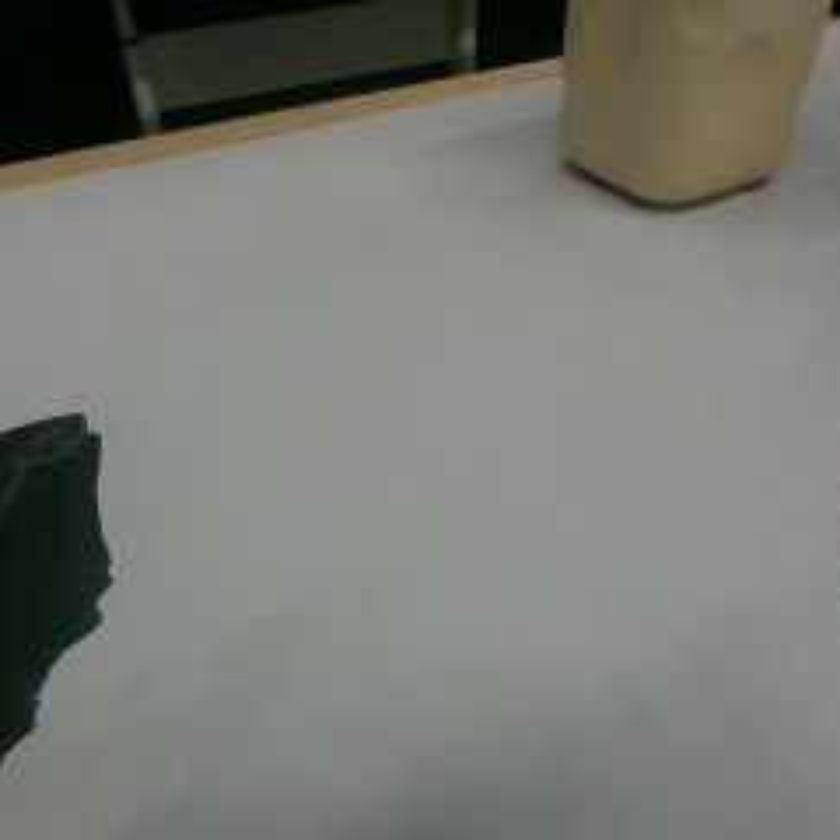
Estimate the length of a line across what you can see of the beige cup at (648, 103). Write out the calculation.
Real size ~ 9.5 cm
Opposite edges: (565, 103), (796, 103)
Size in the image = 796 - 565 = 231 px
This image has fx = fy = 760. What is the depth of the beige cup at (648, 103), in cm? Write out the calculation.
Distance from the camera = focal length * real size / size in the image = 760 * 9.5 / 231 = 31.3 cm
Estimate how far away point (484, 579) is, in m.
0.18
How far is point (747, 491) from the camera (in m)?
0.20
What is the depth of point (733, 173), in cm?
32.5
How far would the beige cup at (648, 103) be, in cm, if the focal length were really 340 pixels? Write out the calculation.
Distance from the camera = focal length * real size / size in the image = 340 * 9.5 / 231 = 14.0 cm
